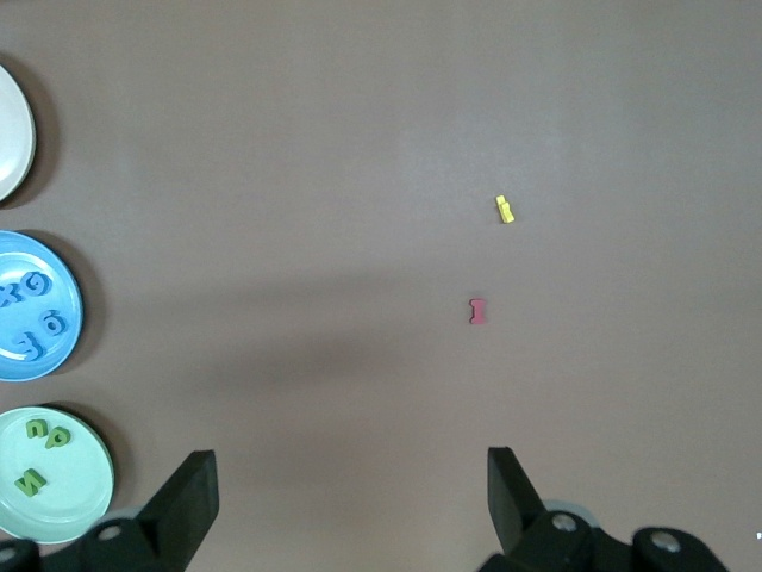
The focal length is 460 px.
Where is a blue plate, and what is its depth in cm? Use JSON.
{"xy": [41, 300], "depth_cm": 60.3}
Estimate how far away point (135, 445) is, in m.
0.637
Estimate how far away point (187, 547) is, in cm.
12.6
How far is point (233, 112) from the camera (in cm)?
56.5
